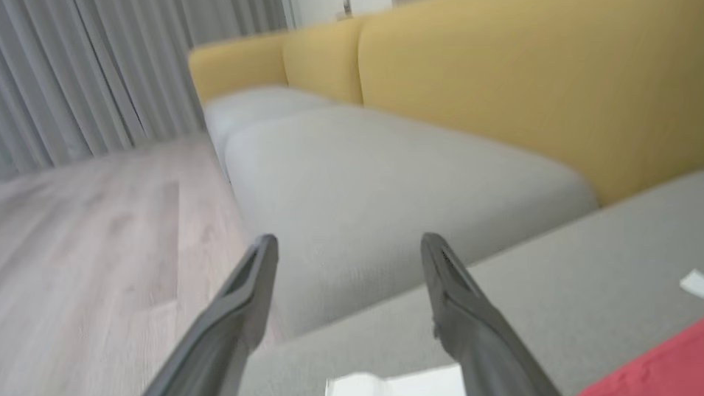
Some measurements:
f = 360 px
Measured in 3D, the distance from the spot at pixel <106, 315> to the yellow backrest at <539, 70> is 1.3 m.
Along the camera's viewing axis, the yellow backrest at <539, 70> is 0.7 m out.
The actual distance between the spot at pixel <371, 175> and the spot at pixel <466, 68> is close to 0.4 m.
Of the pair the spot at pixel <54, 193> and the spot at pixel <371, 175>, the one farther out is the spot at pixel <54, 193>.
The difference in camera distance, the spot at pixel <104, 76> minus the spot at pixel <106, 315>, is 1.9 m.
